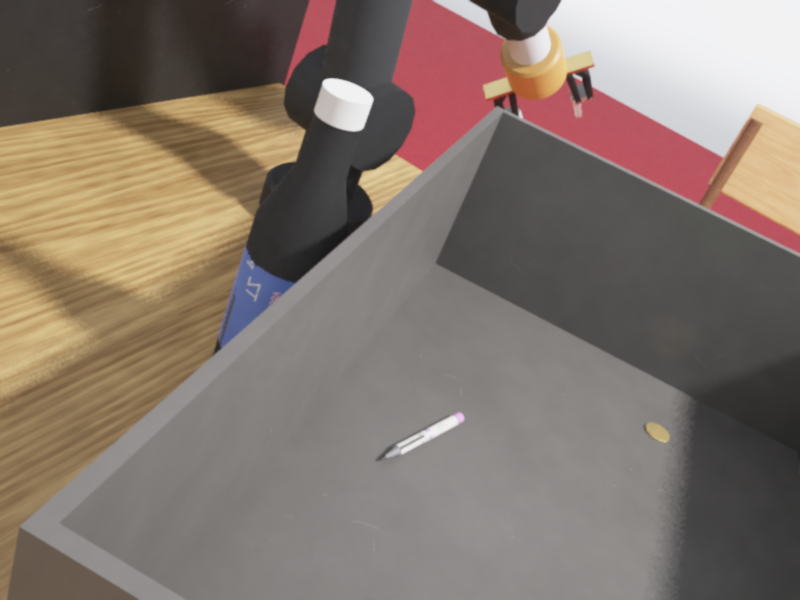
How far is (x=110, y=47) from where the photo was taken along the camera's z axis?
2.720 ft

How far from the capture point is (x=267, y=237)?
1.690ft

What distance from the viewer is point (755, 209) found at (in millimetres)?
1905

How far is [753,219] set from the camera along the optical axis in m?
4.013

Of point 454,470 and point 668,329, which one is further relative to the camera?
point 668,329

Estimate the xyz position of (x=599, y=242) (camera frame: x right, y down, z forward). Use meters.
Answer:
(0.182, -0.053, 0.782)

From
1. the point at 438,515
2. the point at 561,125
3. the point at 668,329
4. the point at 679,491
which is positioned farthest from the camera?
the point at 561,125

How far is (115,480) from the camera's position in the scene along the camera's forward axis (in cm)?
29.6

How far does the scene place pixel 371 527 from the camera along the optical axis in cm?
53.9

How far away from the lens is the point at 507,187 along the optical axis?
0.790 meters

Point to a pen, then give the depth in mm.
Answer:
(424,436), 616 mm

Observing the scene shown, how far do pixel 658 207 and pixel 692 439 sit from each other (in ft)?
0.676

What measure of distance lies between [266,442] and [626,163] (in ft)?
12.372

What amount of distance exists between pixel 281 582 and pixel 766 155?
169.1cm

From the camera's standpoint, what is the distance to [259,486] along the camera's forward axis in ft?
1.751

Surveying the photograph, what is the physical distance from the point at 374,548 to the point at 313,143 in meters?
0.248

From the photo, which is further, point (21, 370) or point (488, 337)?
point (488, 337)

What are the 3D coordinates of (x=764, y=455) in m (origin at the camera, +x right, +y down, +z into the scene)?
(0.329, 0.141, 0.773)
